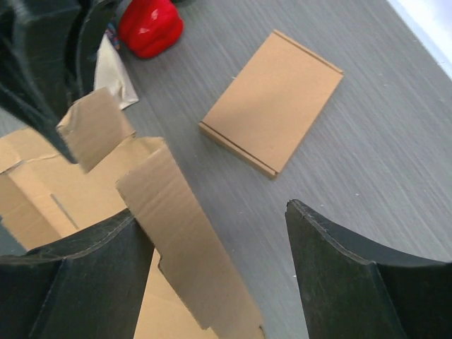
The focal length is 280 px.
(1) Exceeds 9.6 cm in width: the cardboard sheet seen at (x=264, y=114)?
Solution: Yes.
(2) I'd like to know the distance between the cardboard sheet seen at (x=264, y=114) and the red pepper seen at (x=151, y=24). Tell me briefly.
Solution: Somewhere around 21.0 cm.
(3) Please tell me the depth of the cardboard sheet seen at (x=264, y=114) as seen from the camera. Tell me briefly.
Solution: Roughly 40.0 cm from the viewpoint.
